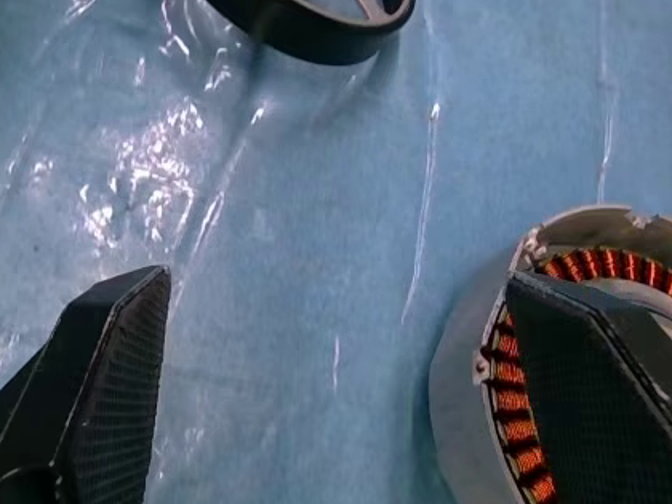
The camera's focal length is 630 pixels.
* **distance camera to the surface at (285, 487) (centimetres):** 15
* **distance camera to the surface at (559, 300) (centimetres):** 9
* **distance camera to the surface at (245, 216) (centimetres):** 17
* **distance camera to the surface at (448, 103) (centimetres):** 21
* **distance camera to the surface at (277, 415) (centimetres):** 15
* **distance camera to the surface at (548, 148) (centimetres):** 22
